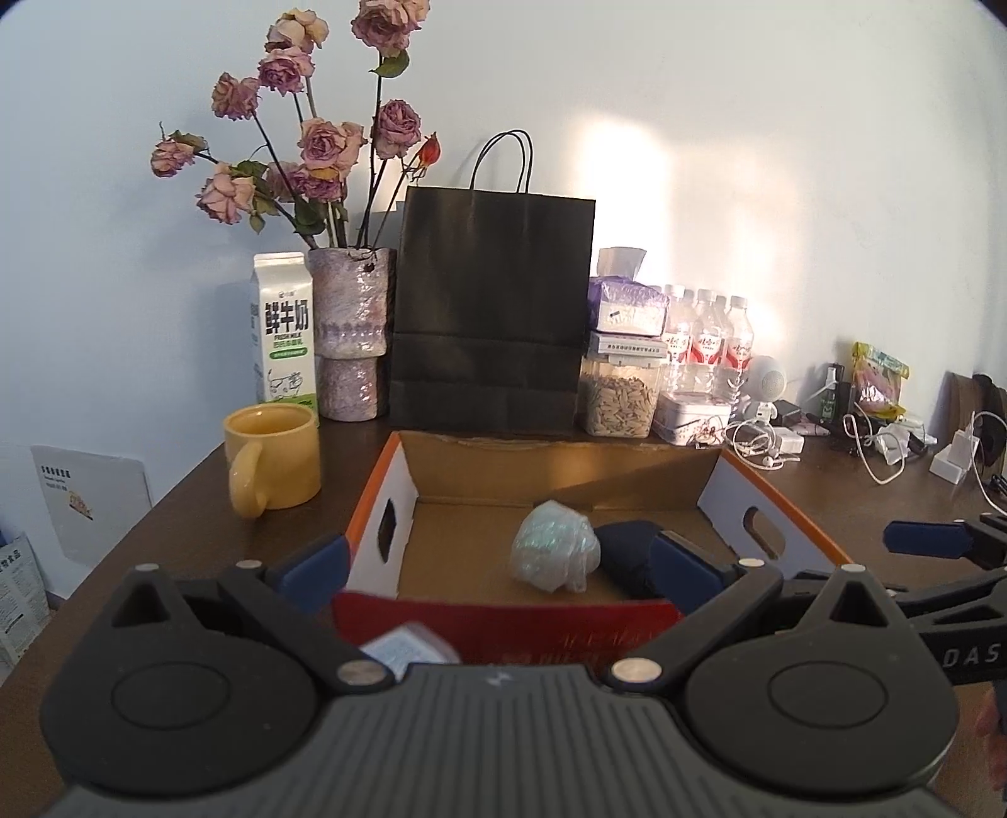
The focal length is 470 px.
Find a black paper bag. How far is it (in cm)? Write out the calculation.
Location: (491, 285)
Edge pixels: (396, 280), (586, 293)
Span in pixels = sqrt((586 - 396)^2 + (293 - 280)^2) = 190 px
True span: about 24.7 cm
Distance from the camera = focal length * true span / span in pixels = 470 * 24.7 / 190 = 61.1 cm
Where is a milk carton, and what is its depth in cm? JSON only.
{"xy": [281, 279], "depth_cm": 51.5}
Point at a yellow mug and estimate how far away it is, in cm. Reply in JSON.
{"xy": [270, 441], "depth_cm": 37.4}
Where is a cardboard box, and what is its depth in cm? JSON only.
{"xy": [442, 506], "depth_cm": 43.3}
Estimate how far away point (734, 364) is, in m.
0.703
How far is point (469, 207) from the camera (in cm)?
56.8
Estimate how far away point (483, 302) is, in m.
0.598
